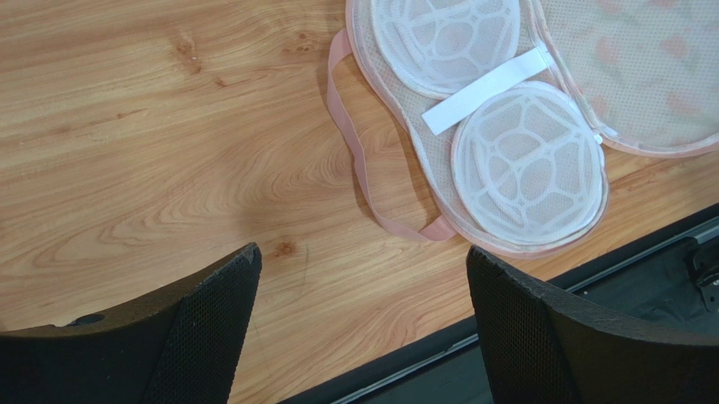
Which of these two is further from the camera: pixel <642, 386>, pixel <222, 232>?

pixel <222, 232>

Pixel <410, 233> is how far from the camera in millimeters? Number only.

323

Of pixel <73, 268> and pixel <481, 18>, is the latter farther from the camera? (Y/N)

Y.

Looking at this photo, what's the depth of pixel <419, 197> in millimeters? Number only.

326

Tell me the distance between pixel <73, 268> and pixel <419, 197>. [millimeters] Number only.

273

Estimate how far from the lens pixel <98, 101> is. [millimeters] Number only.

266

